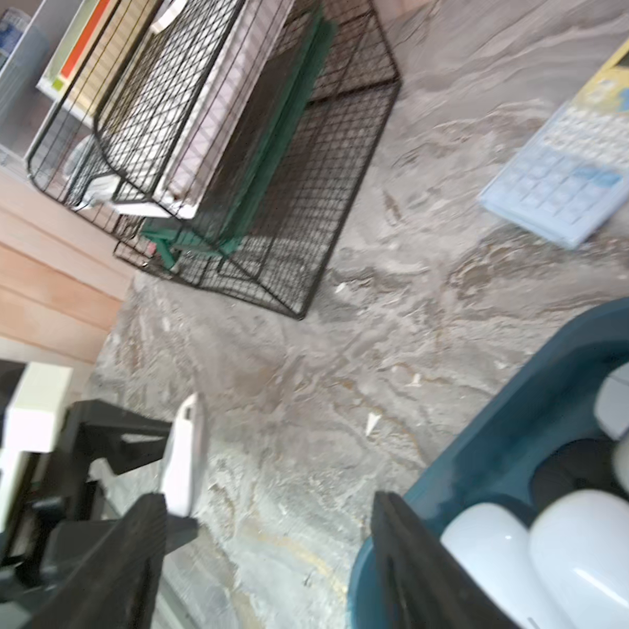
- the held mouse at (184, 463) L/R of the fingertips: Left.
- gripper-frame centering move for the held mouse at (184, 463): 5.2 cm to the left / 7.8 cm down.
